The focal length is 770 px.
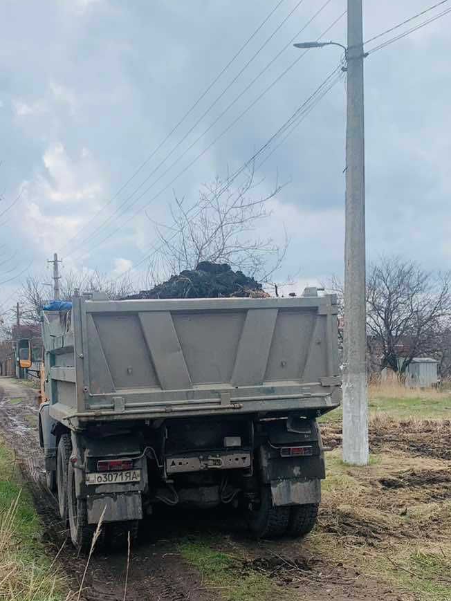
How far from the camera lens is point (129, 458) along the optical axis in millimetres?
6518

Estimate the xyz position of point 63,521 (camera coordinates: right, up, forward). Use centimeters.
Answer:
(-176, -239, 805)

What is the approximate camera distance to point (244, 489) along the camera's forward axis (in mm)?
7170

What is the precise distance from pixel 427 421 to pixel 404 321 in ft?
52.0

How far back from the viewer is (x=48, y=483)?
32.5 ft

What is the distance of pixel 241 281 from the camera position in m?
8.29

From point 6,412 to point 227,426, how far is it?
15.9m

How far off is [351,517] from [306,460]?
4.60 feet

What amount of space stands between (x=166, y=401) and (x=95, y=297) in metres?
1.07

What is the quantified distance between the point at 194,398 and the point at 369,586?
2090 mm

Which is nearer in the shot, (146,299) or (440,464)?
(146,299)

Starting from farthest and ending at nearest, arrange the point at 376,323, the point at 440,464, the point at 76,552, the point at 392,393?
the point at 376,323 → the point at 392,393 → the point at 440,464 → the point at 76,552

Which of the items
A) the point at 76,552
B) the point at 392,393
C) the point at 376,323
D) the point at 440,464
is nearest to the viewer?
the point at 76,552

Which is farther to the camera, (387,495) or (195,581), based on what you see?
(387,495)

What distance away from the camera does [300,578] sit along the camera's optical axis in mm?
6107

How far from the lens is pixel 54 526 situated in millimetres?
8149

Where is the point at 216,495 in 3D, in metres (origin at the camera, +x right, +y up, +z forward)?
(-0.08, -1.83, 7.04)

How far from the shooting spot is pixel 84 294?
642 centimetres

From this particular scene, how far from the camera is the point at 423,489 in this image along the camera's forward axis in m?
9.21

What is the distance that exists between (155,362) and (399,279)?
94.8 feet

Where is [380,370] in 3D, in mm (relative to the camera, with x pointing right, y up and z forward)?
(6625, -3038, 32941)

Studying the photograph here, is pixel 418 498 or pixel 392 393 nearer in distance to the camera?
pixel 418 498

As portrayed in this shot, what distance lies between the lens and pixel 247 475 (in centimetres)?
701
